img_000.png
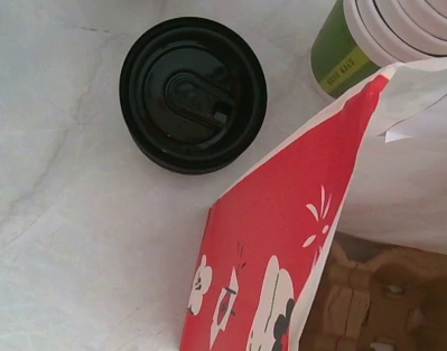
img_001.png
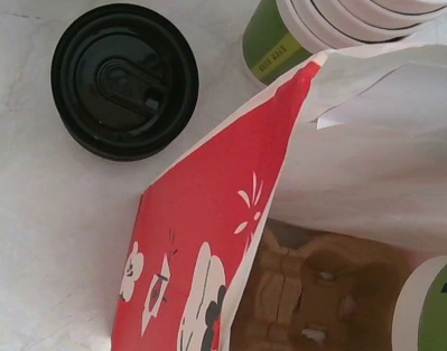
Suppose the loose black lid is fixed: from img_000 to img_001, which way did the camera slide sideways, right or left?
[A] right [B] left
A

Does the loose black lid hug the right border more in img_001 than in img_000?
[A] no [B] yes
A

